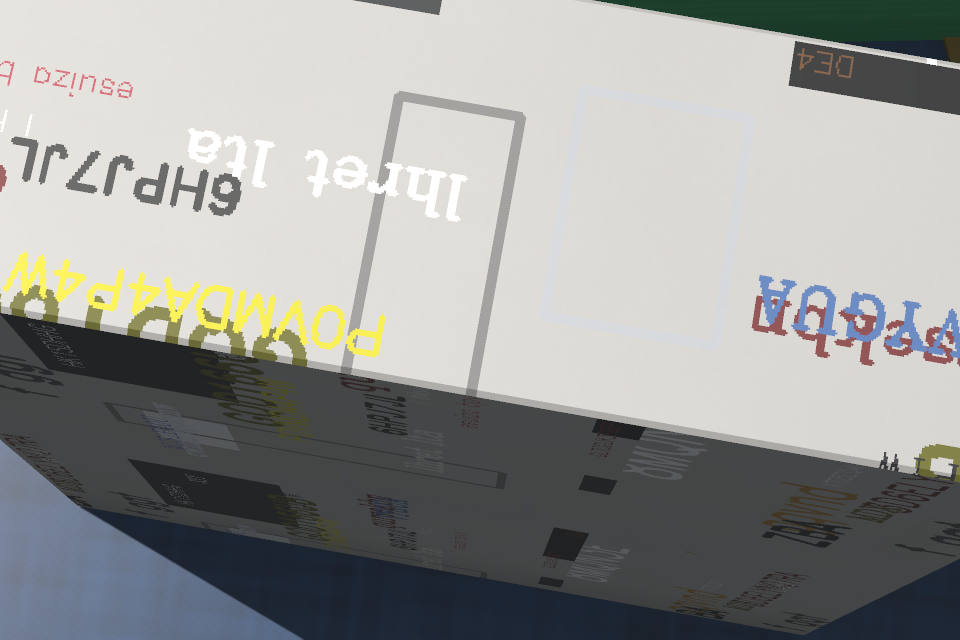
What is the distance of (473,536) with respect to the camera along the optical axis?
0.437m

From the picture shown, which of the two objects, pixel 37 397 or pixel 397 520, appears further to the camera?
pixel 397 520

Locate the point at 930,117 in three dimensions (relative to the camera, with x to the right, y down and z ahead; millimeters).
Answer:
(62, -28, 302)

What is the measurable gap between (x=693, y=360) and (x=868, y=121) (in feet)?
0.138

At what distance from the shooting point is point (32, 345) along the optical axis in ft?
1.030

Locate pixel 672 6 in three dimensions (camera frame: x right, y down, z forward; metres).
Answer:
(0.045, -0.074, 0.513)

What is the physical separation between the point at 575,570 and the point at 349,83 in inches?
7.33

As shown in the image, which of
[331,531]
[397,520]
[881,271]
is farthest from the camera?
[331,531]

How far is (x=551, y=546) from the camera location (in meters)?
0.431

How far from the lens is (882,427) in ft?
0.958

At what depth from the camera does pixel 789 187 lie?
11.78 inches

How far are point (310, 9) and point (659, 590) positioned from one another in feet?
0.673

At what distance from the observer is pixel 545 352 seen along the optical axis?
0.962 ft

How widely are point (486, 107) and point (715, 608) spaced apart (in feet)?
0.698

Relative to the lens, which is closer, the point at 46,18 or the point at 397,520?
the point at 46,18

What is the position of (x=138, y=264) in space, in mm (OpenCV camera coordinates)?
(-46, -8, 295)

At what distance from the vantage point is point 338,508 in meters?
0.431

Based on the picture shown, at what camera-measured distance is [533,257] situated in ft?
0.972

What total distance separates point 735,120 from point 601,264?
28 mm

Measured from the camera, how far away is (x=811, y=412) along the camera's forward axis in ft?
0.959

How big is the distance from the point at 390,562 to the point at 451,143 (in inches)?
8.87

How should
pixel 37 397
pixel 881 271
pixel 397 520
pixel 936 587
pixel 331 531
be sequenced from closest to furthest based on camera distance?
pixel 881 271 → pixel 37 397 → pixel 397 520 → pixel 331 531 → pixel 936 587

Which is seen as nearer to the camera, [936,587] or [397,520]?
[397,520]
